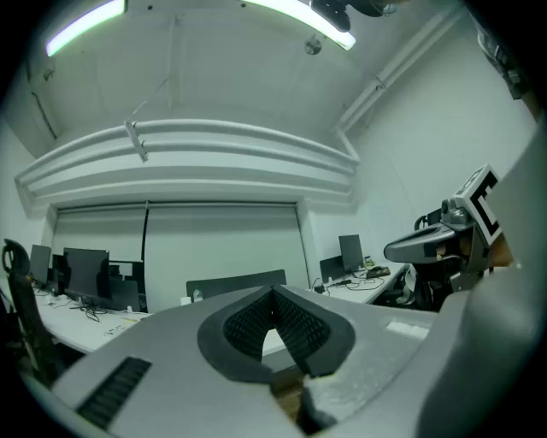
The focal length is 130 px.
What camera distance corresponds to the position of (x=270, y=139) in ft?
3.169

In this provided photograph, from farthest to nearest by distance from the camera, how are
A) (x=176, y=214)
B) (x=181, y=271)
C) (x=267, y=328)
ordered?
(x=176, y=214), (x=181, y=271), (x=267, y=328)

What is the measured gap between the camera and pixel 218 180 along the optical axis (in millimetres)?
1227

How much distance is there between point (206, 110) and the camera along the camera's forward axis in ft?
4.431

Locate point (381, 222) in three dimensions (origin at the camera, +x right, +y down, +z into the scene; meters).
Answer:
(1.552, 0.037, 1.540)

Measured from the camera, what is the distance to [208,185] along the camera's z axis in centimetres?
115.8

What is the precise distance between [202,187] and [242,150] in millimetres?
520

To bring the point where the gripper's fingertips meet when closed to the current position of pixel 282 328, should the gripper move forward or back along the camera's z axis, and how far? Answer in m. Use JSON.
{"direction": "back", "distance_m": 0.022}

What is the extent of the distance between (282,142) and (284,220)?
0.879 metres

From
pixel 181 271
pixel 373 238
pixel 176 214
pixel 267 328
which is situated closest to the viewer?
pixel 267 328

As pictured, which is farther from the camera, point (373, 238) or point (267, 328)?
point (373, 238)

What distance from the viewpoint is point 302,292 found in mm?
93

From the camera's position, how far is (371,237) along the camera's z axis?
1.667 meters

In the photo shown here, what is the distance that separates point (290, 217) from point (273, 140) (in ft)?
3.040

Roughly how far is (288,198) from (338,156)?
0.749m

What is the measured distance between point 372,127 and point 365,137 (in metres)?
0.215

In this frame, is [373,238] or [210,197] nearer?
[210,197]

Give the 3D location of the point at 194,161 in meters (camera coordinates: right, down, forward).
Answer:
(-0.765, -0.573, 1.075)

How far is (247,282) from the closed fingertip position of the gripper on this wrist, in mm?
970

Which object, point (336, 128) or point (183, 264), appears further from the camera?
point (336, 128)

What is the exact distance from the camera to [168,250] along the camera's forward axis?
1.009 meters

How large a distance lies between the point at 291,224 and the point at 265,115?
1.687m

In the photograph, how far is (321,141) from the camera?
1.983 metres

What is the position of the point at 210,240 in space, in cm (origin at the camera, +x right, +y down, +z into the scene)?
(-61.8, 20.2, 119.1)

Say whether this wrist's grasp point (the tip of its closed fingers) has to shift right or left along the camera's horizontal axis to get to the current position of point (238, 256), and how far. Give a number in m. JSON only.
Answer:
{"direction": "left", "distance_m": 0.361}

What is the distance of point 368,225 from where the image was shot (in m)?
1.714

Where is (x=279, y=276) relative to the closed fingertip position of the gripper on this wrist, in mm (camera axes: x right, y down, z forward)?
(48, 436, 954)
